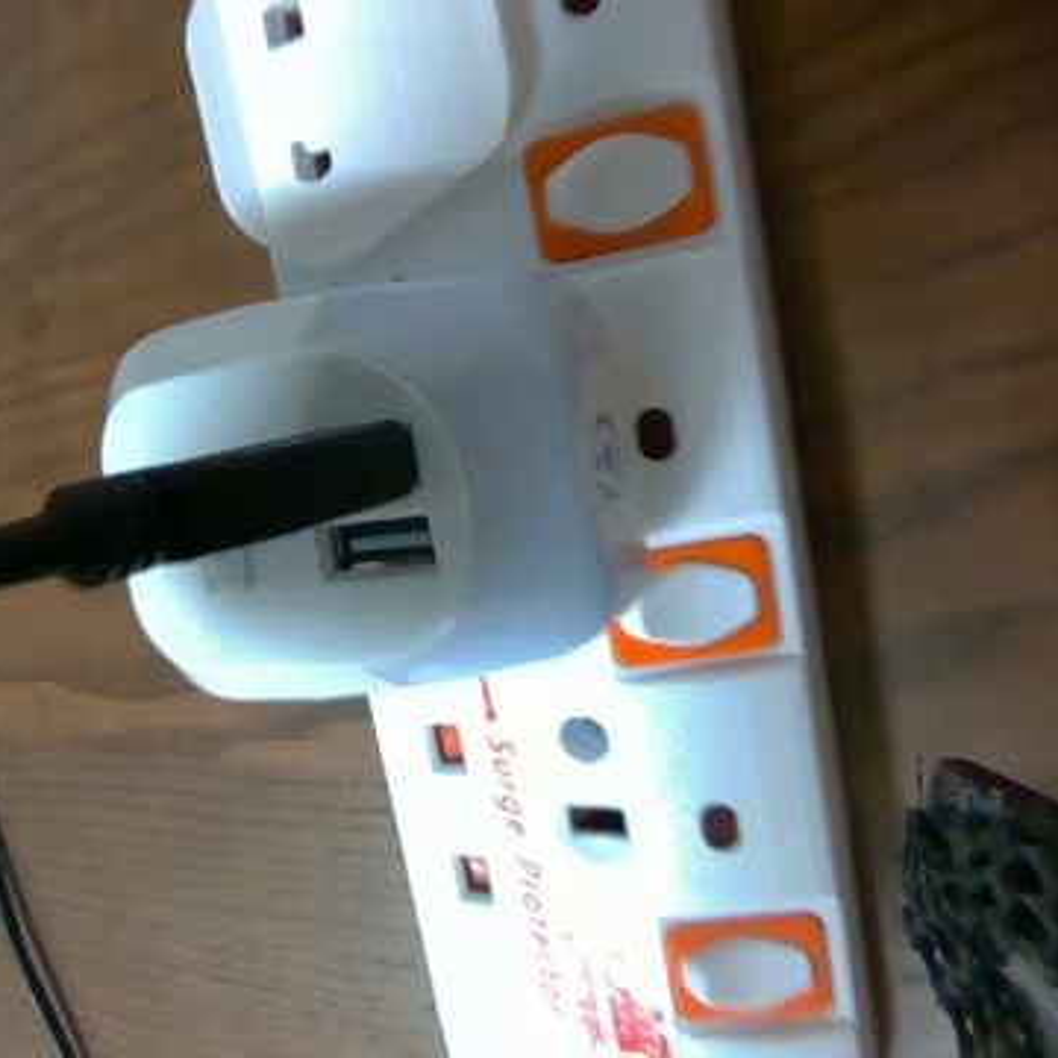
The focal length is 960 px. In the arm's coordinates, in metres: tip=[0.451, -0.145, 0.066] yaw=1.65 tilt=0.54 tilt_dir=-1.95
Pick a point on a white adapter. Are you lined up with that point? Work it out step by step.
White adapter: at (451, 586)
Where the gripper would land: (555, 713)
Offset right in the picture ~ 0.000 m
Offset up in the picture ~ 0.027 m
Picture right, in the arm's axes = (cos(yaw), sin(yaw)) = (cos(1.65), sin(1.65)) = (-0.079, 0.997)
Picture up, in the arm's axes = (-sin(yaw), cos(yaw)) = (-0.997, -0.079)
Move = offset right * picture right + offset up * picture up = 0.000 * (-0.079, 0.997) + 0.027 * (-0.997, -0.079) = (-0.027, -0.002) m
Goal = tip + move = (0.451, -0.145) + (-0.027, -0.002) = (0.424, -0.147) m
Distance to move = sqrt((-0.027)**2 + (-0.002)**2) = 0.027 m
Lined up (within 0.02 m)? 0.027 >= 0.02, so no
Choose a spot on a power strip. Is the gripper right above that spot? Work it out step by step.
Power strip: at (456, 136)
Where the gripper would land: (555, 713)
Offset right in the picture ~ -0.013 m
Offset up in the picture ~ 0.077 m
Picture right, in the arm's axes = (cos(yaw), sin(yaw)) = (cos(1.65), sin(1.65)) = (-0.079, 0.997)
Picture up, in the arm's axes = (-sin(yaw), cos(yaw)) = (-0.997, -0.079)
Move = offset right * picture right + offset up * picture up = -0.013 * (-0.079, 0.997) + 0.077 * (-0.997, -0.079) = (-0.076, -0.019) m
Goal = tip + move = (0.451, -0.145) + (-0.076, -0.019) = (0.375, -0.164) m
Distance to move = sqrt((-0.076)**2 + (-0.019)**2) = 0.078 m
Lined up (within 0.02 m)? 0.078 >= 0.02, so no
